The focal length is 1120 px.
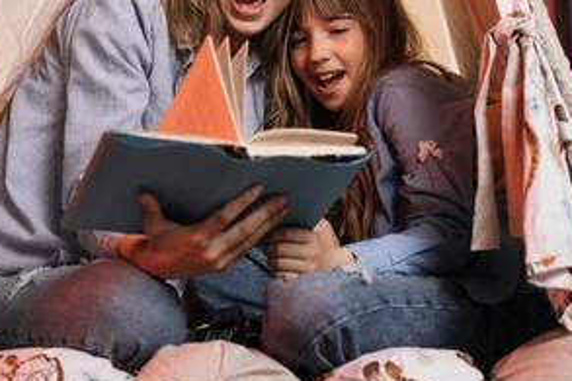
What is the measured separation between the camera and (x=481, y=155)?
4.28ft

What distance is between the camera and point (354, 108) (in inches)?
62.3

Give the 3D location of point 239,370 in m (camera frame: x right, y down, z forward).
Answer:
(-0.05, 0.19, 1.22)

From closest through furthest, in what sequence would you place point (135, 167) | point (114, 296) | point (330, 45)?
point (135, 167)
point (114, 296)
point (330, 45)

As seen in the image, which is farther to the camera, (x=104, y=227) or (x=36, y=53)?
(x=36, y=53)

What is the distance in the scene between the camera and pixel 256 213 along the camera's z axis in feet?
3.95

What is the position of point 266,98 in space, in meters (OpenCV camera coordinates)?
(-0.03, -0.14, 1.68)

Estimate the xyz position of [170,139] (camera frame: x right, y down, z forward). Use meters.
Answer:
(-0.11, -0.05, 1.05)

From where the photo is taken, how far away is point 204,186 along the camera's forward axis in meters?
1.14

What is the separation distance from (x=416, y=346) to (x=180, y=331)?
283 mm

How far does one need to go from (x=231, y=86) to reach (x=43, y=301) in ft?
1.10

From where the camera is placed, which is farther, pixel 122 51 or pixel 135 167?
pixel 122 51

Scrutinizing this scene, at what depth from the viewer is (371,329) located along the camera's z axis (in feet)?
4.31

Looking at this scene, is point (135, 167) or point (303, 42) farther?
point (303, 42)

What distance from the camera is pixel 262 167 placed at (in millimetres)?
1105

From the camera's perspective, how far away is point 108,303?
1282 millimetres

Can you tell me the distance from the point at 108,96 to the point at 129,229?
23cm

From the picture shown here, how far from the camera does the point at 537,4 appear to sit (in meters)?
1.36

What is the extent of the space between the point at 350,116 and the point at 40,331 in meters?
0.54

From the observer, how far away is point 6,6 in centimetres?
144

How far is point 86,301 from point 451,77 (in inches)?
25.3

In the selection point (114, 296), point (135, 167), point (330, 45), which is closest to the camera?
point (135, 167)

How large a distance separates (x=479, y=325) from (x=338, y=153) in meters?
0.38
